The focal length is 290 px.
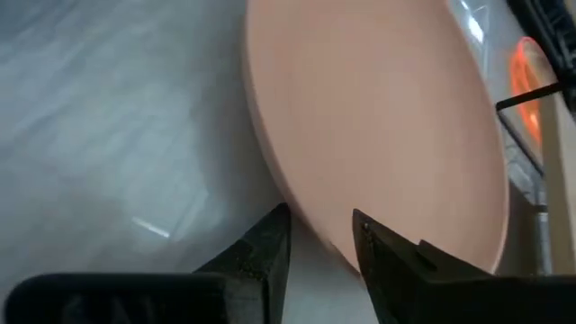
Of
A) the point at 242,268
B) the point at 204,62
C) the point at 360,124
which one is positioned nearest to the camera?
the point at 242,268

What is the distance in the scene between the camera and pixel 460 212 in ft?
0.549

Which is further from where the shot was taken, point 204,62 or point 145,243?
point 204,62

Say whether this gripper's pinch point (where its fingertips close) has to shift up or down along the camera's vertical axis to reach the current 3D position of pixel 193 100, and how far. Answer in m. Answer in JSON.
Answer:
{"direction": "up", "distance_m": 0.040}

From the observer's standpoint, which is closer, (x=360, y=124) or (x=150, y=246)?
(x=150, y=246)

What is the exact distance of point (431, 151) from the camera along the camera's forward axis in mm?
181

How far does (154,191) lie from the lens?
8.8 centimetres

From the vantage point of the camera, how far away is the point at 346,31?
15.8cm

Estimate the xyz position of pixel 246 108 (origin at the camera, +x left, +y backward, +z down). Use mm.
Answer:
(17, -114, -22)

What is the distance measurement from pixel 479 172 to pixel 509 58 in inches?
10.01

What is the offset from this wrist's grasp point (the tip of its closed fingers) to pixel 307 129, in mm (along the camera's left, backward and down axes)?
(2, -23, -34)

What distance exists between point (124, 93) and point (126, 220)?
3.8 cm

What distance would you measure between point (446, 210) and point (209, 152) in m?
0.139

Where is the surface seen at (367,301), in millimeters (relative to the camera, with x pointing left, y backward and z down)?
(-38, -139, 66)

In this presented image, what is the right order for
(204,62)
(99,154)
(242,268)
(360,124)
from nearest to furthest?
1. (242,268)
2. (99,154)
3. (204,62)
4. (360,124)

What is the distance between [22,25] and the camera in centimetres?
7.7

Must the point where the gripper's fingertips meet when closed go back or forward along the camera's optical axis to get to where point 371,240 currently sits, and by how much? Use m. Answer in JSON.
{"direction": "back", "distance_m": 0.026}

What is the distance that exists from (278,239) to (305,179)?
1.90 inches

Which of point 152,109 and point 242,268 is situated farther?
point 152,109

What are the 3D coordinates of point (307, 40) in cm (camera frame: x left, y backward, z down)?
(-0.9, -13.9, -5.9)

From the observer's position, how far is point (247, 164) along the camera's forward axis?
11.0 centimetres

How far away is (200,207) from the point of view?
0.313ft

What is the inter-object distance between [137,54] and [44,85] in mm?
27

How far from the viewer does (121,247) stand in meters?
0.080

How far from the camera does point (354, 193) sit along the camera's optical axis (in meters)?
0.141

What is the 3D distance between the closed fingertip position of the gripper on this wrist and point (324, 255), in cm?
2.9

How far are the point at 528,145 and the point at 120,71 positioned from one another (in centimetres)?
37.1
